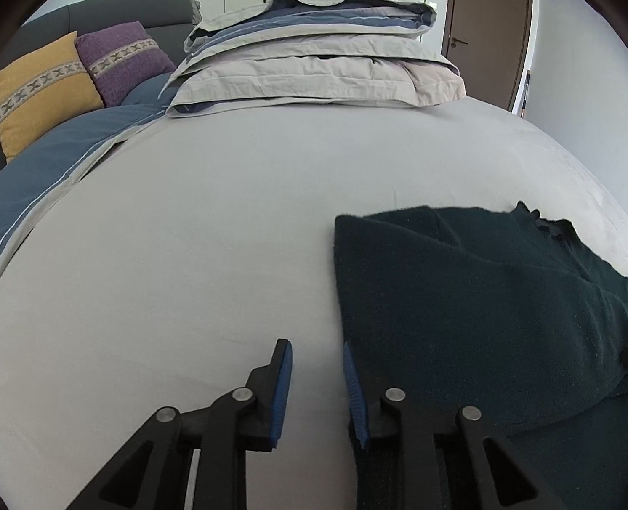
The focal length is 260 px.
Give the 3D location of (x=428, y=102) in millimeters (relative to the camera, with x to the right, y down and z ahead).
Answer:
(263, -360, 487)

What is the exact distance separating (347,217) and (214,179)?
0.565 feet

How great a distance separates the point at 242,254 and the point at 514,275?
8.50 inches

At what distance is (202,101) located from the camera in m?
0.49

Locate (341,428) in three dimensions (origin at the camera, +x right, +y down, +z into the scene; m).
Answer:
(0.014, 0.087, 0.109)

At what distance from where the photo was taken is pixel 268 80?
0.48 m

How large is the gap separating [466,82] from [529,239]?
2.61m

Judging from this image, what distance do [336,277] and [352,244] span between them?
31 millimetres

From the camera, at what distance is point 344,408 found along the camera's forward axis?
0.12 m

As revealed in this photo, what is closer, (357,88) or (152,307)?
(152,307)

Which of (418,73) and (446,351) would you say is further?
(418,73)

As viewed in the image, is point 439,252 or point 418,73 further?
point 418,73

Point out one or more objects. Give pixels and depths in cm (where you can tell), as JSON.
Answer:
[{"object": "sweater", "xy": [483, 315], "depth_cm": 13.8}, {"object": "brown door", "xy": [488, 38]}, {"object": "blue duvet", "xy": [54, 154]}, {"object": "purple cushion", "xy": [124, 57]}, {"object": "yellow cushion", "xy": [36, 96]}]

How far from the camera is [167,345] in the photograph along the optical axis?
0.456 ft

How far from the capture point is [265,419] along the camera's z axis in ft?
0.22

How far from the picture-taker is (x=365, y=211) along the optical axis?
23.3cm

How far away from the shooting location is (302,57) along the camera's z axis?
18.97 inches

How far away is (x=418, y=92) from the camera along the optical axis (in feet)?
1.59
